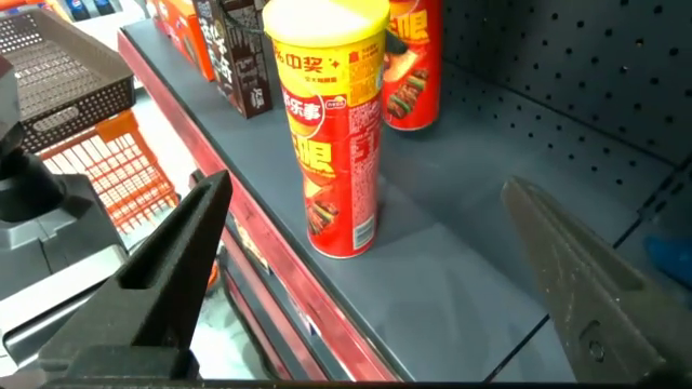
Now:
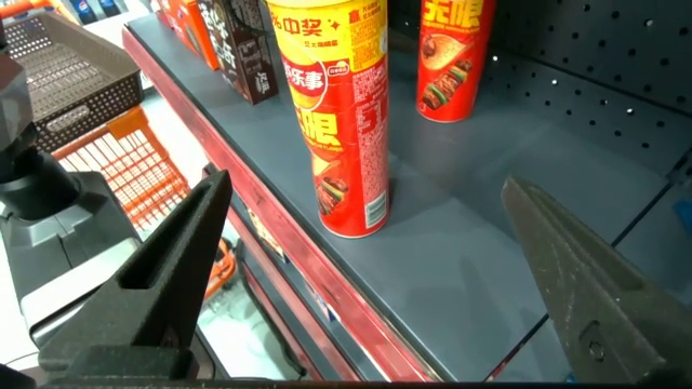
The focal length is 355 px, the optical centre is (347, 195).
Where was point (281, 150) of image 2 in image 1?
[273, 166]
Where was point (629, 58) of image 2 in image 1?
[606, 101]
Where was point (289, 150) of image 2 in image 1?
[280, 167]
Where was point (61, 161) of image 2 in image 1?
[46, 162]
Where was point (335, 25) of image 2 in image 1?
[335, 64]
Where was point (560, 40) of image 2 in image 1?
[544, 78]
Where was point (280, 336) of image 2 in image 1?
[259, 347]
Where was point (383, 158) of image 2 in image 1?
[373, 184]
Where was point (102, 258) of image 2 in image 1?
[84, 264]
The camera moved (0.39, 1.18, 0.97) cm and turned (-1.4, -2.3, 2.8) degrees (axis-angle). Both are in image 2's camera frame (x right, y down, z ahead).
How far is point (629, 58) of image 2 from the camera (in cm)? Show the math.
Match in image 1: (606, 101)
Lens distortion: small
Without the rotation = (606, 101) rotated by (1.4, 2.3, -2.8) degrees = (625, 75)
Parallax in y = 75 - 58 = 17 px
Pixels from centre = 75 - 195 = -120 px
Depth = (focal length · move down - pixels from centre · move ahead) / parallax = (355 · 1.18 - (-120) · 0.97) / 17 = (418.9 - (-116.4)) / 17 = 535.3 / 17 = 31.5 cm
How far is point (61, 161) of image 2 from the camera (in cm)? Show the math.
Match in image 1: (46, 162)
Lens distortion: small
Without the rotation = (46, 162) rotated by (1.4, 2.3, -2.8) degrees = (68, 168)
Parallax in x = 68 - 61 = 7 px, too small to triangulate
Depth by eye ≈ 70.7 cm
